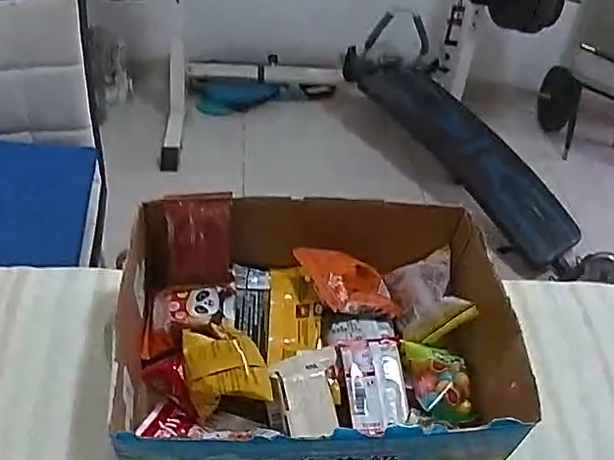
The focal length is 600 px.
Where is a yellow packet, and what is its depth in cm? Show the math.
Pixel: (220, 365)
Endpoints: (186, 376), (262, 357)
Size in pixels = sqrt((262 - 186)^2 + (376 - 357)^2) = 78 px
Physical size: about 6.4 cm
Distance = focal length * physical size / size in pixels = 600 * 6.4 / 78 = 49.2 cm
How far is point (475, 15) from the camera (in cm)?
168.4
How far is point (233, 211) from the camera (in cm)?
56.0
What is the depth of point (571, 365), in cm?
58.6
